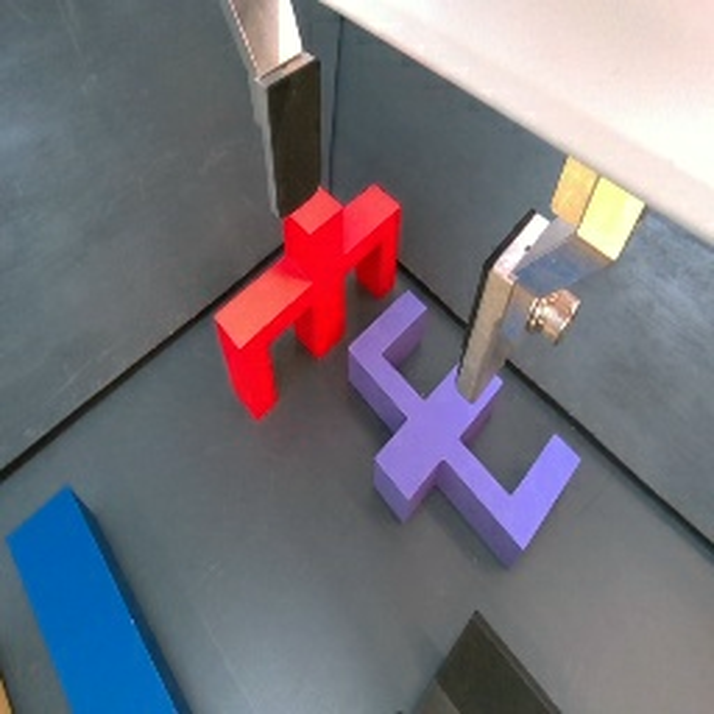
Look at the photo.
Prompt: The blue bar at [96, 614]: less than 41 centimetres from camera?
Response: yes

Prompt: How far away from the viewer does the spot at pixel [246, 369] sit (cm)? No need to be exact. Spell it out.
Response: twenty-nine centimetres

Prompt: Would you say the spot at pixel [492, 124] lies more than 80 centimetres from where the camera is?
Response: no

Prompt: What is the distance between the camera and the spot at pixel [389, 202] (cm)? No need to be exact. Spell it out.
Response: thirty-five centimetres

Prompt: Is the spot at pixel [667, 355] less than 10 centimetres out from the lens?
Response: no

